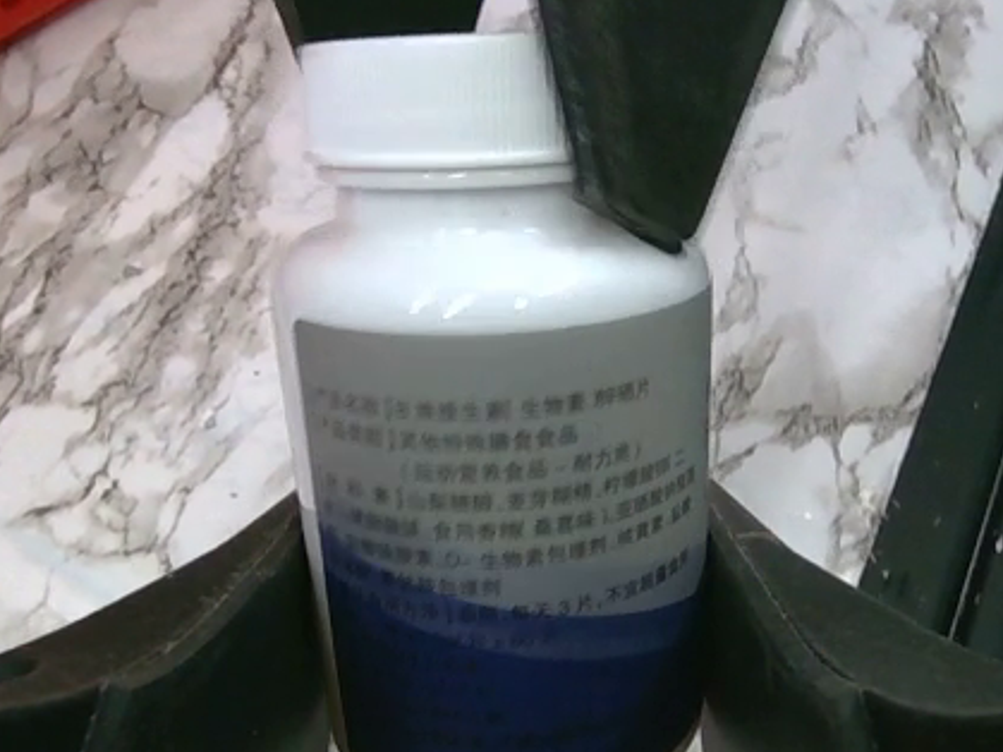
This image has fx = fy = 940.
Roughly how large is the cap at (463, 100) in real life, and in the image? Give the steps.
Real size ≈ 2.5 cm
Endpoints: (306, 107), (553, 97)
Size in pixels = √((553 - 306)² + (107 - 97)²) = 247 px
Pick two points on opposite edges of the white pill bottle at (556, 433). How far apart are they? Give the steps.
Real size ≈ 4.6 cm
Endpoints: (290, 433), (704, 433)
Size in pixels = 704 - 290 = 414 px
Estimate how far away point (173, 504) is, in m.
0.300
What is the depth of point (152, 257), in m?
0.341
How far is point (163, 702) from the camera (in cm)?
7.6
